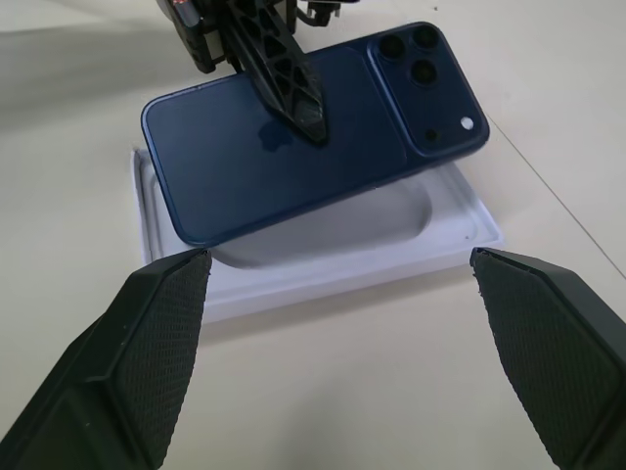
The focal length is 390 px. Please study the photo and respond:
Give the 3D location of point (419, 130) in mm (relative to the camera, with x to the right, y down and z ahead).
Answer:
(51, -47, 177)

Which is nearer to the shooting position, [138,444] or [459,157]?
[138,444]

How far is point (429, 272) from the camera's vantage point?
0.192 metres

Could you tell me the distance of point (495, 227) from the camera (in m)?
0.210

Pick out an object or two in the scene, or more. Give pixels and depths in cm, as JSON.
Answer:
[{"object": "white box", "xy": [324, 250], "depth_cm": 18.9}, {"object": "phone", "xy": [357, 127], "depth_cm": 17.5}]

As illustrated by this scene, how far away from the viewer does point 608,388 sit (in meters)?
0.058

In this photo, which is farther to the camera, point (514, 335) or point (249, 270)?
point (249, 270)

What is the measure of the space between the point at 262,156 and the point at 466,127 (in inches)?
3.75

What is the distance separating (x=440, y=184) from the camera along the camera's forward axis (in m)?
0.228

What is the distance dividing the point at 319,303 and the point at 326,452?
60mm

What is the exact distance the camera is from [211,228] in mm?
166

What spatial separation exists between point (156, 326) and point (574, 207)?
25.6cm

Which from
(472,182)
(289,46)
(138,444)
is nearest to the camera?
(138,444)

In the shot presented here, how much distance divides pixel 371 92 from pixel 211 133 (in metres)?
0.075

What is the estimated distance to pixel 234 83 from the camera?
0.173 meters

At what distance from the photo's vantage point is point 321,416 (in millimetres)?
149

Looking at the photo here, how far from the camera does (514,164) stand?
250 mm

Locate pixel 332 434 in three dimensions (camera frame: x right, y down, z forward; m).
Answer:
(0.009, 0.076, 0.146)
